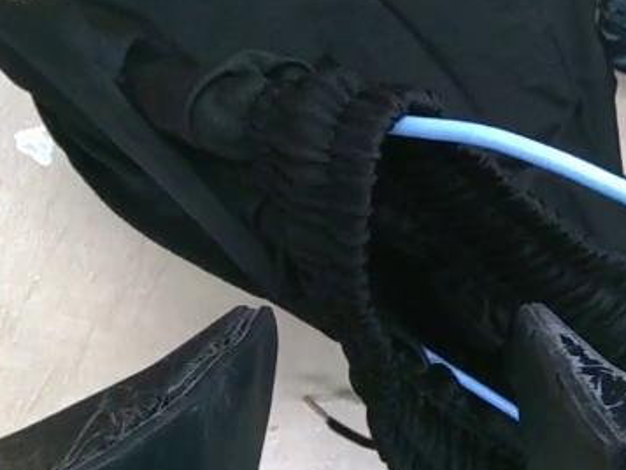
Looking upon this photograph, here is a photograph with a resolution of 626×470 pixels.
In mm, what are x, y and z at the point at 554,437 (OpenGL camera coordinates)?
(32, -27, -98)

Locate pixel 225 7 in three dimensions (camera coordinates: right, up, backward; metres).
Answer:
(-0.037, 0.100, -0.335)

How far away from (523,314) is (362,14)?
0.837 feet

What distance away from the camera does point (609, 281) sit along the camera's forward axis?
0.543ft

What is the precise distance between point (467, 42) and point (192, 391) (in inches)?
12.18

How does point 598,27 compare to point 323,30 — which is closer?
point 323,30

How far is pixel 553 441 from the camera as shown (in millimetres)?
100

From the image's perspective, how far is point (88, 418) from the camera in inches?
3.70

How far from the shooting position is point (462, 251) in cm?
16.7

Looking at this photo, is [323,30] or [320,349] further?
[320,349]

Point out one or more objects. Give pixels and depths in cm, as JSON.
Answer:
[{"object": "gathered waistband", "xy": [448, 418], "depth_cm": 17.0}]

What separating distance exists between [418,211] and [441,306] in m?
0.026

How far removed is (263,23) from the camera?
34.2cm

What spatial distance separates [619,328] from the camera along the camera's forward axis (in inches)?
6.65

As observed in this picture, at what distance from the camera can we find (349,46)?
35.2 cm

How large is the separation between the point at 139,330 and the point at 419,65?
18.0 cm

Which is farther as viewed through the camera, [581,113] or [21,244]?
[581,113]

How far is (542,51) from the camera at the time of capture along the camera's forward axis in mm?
378
